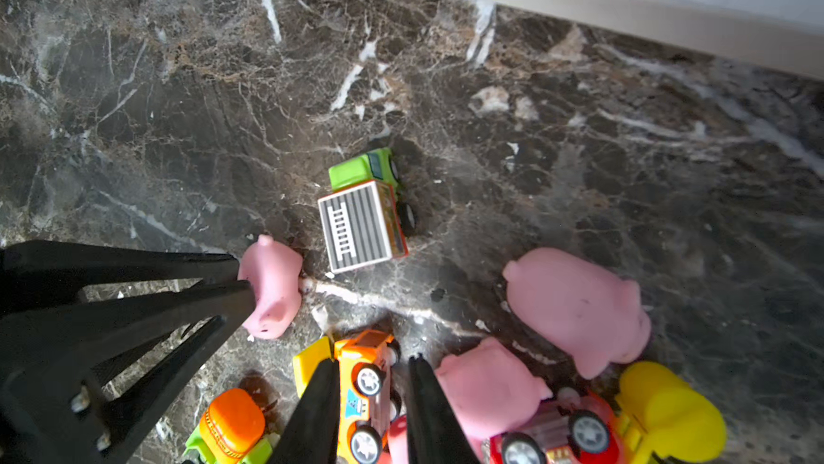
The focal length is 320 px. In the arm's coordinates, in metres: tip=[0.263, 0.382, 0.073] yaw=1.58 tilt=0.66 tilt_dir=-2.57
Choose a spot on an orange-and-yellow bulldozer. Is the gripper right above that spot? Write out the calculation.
Orange-and-yellow bulldozer: pixel (363, 363)
Spot straight below the gripper: (417, 315)
Gap right in the picture ≈ -0.016 m
Gap up in the picture ≈ -0.013 m
Picture right, in the arm's axes = (cos(yaw), sin(yaw)) = (cos(1.58), sin(1.58)) = (-0.009, 1.000)
Picture up, in the arm's axes = (-sin(yaw), cos(yaw)) = (-1.000, -0.009)
Move = gap right × picture right + gap up × picture up = -0.016 × (-0.009, 1.000) + (-0.013) × (-1.000, -0.009) = (0.013, -0.016) m
New position = tip + move = (0.263, 0.382) + (0.013, -0.016) = (0.276, 0.366) m
Length of the move = √(0.013² + (-0.016)²) = 0.021 m
Lined up (within 0.02 m)? 0.021 ≥ 0.02, so no
